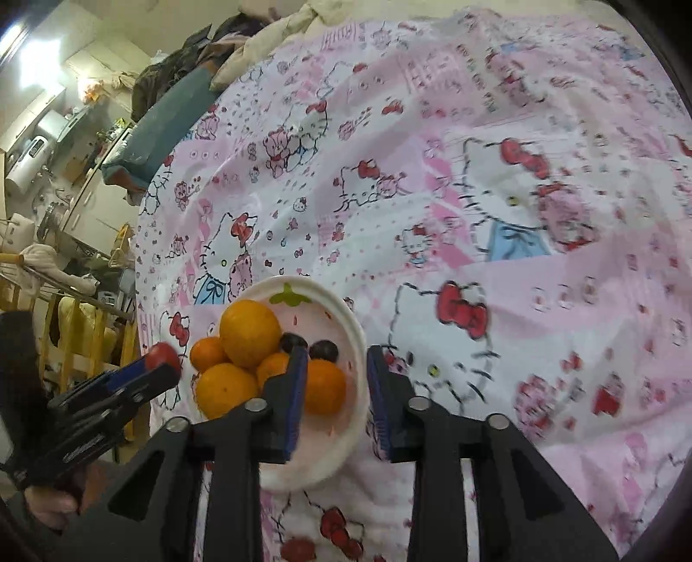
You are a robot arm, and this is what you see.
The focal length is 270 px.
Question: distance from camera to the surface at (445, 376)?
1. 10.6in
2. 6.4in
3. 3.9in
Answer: 2

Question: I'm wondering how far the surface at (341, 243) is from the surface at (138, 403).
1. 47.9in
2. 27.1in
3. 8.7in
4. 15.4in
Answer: 3

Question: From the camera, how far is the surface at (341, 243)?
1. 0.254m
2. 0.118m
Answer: 1

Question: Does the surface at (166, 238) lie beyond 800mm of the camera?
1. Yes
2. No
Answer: 2

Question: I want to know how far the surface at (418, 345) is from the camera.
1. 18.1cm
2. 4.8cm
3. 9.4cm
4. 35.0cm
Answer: 1

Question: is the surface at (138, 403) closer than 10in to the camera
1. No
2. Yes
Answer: 2

